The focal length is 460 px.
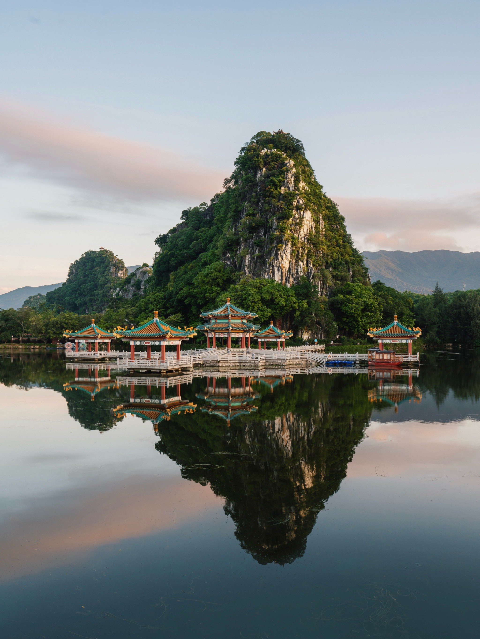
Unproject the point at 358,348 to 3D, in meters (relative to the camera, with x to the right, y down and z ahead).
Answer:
(14.28, 3.53, 55.88)

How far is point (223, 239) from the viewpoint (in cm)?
7250

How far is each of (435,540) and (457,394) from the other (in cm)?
1981

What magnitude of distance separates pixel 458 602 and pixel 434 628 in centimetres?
78

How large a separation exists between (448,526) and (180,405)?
51.1 feet

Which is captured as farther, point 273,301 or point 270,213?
point 270,213

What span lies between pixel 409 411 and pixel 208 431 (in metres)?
9.72

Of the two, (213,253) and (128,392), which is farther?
(213,253)

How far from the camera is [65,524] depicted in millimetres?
9445

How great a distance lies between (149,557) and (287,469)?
5369 mm

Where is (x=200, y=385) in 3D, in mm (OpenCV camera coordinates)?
(-2679, 4449, 31188)

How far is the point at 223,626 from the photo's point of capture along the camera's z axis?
6.42 meters

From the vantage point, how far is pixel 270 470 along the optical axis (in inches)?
498

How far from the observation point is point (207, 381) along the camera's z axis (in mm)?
33281

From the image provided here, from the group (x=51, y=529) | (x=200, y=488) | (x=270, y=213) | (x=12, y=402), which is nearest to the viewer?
(x=51, y=529)

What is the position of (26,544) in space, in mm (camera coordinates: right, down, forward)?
(-3988, 4207, 8625)

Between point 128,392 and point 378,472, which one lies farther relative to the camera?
point 128,392

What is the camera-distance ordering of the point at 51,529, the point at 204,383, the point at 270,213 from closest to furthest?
the point at 51,529
the point at 204,383
the point at 270,213

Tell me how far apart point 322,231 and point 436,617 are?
239 feet

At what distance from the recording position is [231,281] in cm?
6794

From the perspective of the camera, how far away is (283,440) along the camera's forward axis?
15883mm

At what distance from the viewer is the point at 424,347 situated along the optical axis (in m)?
76.4

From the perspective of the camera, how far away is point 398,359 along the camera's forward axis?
42969mm
